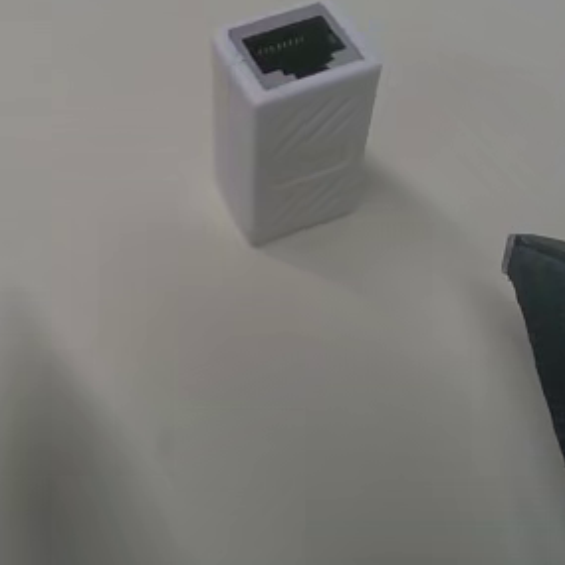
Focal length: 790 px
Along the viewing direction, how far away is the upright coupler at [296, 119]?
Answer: Around 10.5 cm.
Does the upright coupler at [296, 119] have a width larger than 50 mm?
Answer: No
